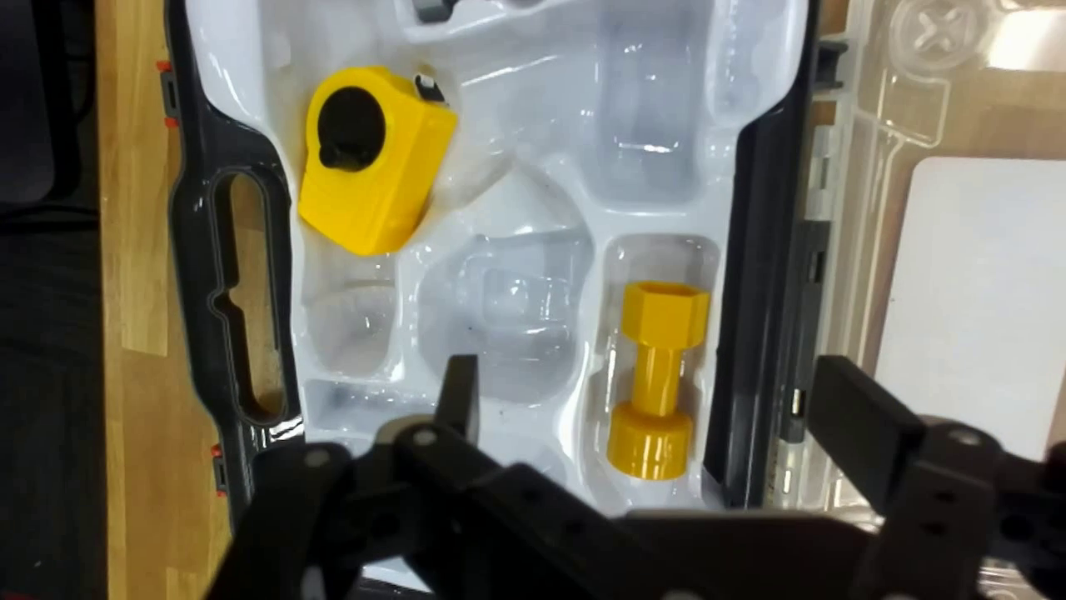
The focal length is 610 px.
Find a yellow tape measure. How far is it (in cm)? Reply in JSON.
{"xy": [379, 191], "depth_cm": 21.4}
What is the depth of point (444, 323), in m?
0.23
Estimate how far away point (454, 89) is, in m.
0.22
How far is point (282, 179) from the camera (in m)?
0.23
